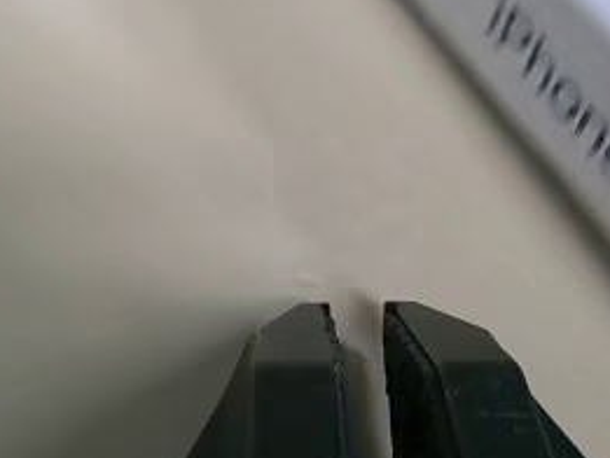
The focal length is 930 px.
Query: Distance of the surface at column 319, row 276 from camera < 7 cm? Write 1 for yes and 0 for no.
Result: 0
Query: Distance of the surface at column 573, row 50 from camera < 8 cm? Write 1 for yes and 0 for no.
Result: 0
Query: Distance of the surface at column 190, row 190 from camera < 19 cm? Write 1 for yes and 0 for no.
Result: 1
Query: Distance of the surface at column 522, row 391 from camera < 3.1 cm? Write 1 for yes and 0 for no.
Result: 0
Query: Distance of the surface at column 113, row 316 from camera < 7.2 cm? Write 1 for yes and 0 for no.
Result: 0
